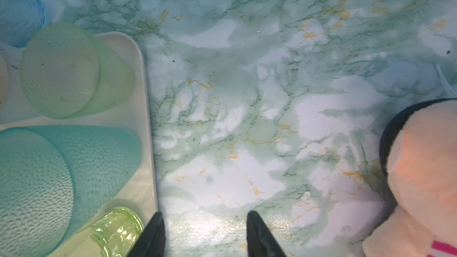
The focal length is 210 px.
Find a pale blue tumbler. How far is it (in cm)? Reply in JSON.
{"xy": [48, 173], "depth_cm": 12.5}
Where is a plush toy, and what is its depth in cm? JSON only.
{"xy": [424, 249], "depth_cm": 15.0}
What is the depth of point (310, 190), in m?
0.216
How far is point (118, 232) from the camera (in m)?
0.238
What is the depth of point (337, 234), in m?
0.212
